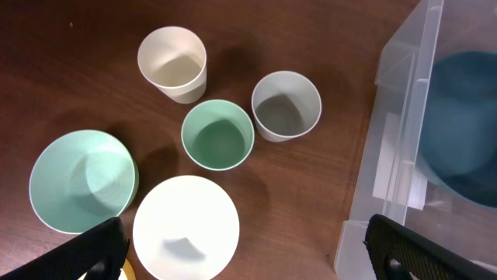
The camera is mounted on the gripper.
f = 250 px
Q: If I'm the end effector, what's the offset to the cup located at (x=172, y=50) from my fingertips? Use a full sentence.
A: In the tool frame, the cup located at (x=172, y=50) is offset from the fingertips by 99mm left, 34mm up and 271mm forward.
Q: If you want to line up with the green bowl located at (x=83, y=181), is it a left or a right move? Use a full sentence.
A: To bring the tool in line with the green bowl located at (x=83, y=181), nudge it left.
Q: What forward distance along the approach axis separates the fingertips from the green bowl located at (x=83, y=181)? Use a full sentence.
A: Looking down the gripper's axis, the fingertips are behind the green bowl located at (x=83, y=181) by 204mm.
